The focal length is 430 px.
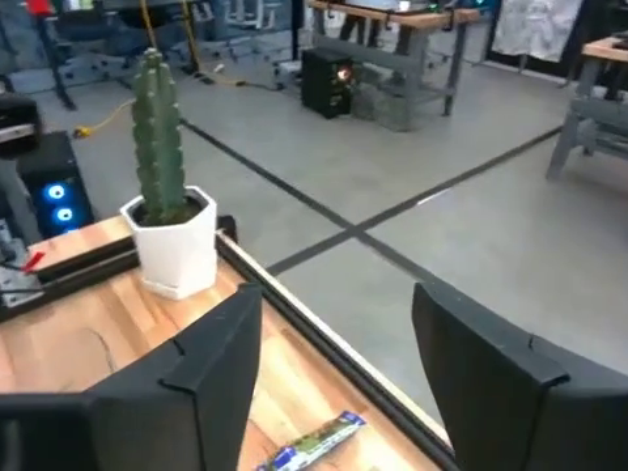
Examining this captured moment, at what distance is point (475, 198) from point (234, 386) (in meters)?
2.75

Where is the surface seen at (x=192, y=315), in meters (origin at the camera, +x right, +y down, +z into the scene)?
(-0.189, 0.125, 0.663)

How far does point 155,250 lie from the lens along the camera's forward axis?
632 mm

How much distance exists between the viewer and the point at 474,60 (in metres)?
5.15

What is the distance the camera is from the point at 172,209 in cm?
63.6

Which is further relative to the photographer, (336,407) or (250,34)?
(250,34)

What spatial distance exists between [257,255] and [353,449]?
1.68 m

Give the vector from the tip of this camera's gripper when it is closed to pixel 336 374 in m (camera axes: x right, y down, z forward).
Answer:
(0.022, 0.172, 0.472)

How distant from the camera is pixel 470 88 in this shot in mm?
4371

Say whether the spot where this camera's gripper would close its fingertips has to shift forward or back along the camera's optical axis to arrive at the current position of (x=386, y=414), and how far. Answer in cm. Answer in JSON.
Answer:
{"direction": "forward", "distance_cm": 42.4}

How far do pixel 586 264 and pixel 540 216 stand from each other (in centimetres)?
43.1

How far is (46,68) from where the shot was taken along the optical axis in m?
4.22

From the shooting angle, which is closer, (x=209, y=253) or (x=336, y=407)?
(x=336, y=407)

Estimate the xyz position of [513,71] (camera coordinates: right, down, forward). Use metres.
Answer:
(2.286, -1.886, 4.886)

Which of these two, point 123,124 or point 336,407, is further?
point 123,124

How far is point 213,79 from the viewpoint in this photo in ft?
14.75

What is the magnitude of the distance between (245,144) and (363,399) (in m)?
2.87

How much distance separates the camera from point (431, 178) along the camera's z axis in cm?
281.7

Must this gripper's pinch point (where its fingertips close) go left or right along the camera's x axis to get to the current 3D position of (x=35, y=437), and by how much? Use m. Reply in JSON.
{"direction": "left", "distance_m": 0.031}

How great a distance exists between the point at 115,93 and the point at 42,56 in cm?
83.9

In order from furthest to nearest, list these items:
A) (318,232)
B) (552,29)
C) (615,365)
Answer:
(552,29)
(318,232)
(615,365)

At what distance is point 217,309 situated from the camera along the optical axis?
8.8 centimetres

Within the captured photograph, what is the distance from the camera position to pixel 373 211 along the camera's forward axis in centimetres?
249.0

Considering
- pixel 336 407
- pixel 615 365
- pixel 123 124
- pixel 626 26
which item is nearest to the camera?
pixel 336 407

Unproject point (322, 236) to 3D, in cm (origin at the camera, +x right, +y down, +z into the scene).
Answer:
(4.3, 0.2, 227.3)

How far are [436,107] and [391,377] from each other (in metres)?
2.96

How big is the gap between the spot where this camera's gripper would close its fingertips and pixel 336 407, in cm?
47.7
